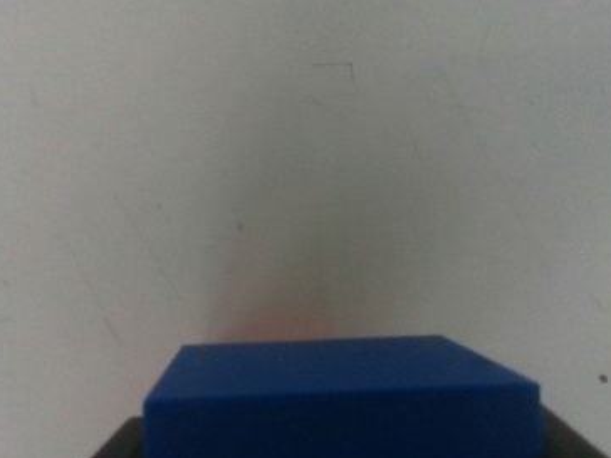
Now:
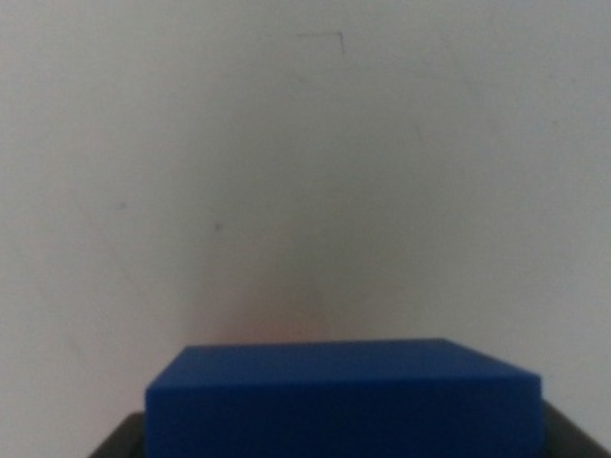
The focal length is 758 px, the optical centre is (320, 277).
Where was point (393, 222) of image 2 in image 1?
[393, 227]
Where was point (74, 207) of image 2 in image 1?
[116, 207]
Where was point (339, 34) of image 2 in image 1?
[349, 64]
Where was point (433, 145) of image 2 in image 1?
[429, 161]
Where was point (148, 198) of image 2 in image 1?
[180, 201]
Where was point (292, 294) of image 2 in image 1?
[304, 288]
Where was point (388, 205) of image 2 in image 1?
[389, 212]
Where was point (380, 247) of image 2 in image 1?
[381, 248]
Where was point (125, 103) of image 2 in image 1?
[162, 118]
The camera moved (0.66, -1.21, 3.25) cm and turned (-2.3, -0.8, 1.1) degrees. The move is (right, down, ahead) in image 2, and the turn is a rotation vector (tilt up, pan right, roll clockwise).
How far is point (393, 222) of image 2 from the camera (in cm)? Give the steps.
Same point in image 1: (393, 227)
Lens distortion: small
Without the rotation = (393, 227) rotated by (2.3, 0.8, -1.1) degrees = (403, 195)
Shift in y = 195 - 222 = -27 px
Pixels from centre = 195 - 277 = -82 px
Depth = (focal length * move down - pixels from centre * move ahead) / shift = (758 * (-1.21) - (-82) * 3.25) / (-27) = (-917.18 - (-266.5)) / (-27) = -650.68 / (-27) = 24.1 cm
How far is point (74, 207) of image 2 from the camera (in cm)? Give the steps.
Same point in image 1: (116, 207)
Lens distortion: small
Without the rotation = (116, 207) rotated by (2.3, 0.8, -1.1) degrees = (125, 180)
Shift in x = 125 - 74 = 51 px
Pixels from centre = 125 - 320 = -195 px
Depth = (focal length * move right - pixels from centre * move ahead) / shift = (758 * 0.66 - (-195) * 3.25) / 51 = (500.28 - (-633.75)) / 51 = 1134.03 / 51 = 22.2 cm
